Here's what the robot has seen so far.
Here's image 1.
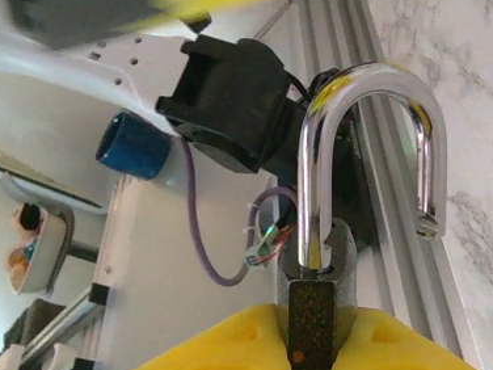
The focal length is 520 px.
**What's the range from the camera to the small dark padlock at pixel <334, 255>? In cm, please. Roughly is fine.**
8 cm

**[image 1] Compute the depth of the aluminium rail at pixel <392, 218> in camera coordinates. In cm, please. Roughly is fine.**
36 cm

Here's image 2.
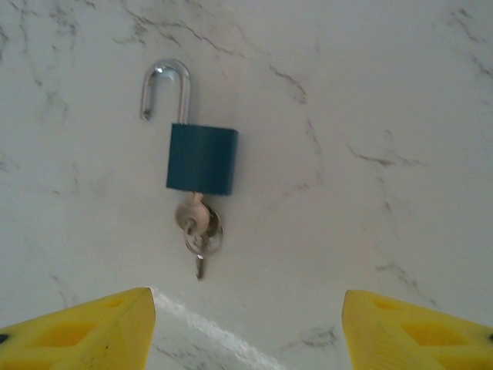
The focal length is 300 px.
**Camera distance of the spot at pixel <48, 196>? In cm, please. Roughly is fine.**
13 cm

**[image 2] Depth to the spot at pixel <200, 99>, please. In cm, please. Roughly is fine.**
12 cm

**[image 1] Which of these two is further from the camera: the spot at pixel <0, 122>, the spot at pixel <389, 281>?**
The spot at pixel <0, 122>

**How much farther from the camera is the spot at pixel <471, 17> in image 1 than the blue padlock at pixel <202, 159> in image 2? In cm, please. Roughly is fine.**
26 cm

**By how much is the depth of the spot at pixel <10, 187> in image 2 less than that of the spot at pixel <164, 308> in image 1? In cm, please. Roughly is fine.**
49 cm

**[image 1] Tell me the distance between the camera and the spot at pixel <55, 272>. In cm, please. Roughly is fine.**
179 cm

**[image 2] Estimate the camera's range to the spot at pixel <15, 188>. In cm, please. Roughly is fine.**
13 cm

